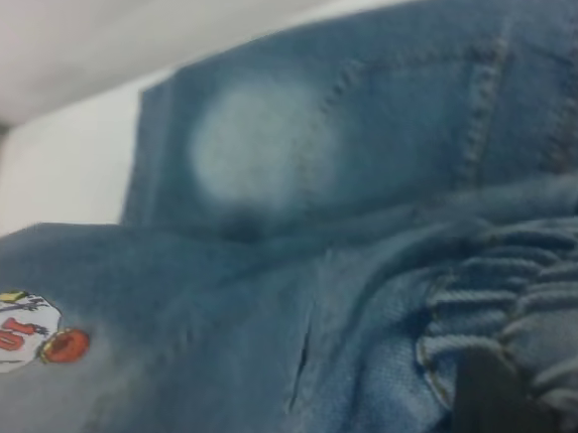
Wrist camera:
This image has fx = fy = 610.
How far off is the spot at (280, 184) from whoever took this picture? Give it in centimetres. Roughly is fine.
roughly 45 cm
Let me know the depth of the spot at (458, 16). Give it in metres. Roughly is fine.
roughly 0.36 m
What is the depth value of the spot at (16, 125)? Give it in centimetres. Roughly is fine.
roughly 100 cm
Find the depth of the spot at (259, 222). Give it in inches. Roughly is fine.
roughly 18 in
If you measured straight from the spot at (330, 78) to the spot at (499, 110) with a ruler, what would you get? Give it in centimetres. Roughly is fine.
roughly 14 cm
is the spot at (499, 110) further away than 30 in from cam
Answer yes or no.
no
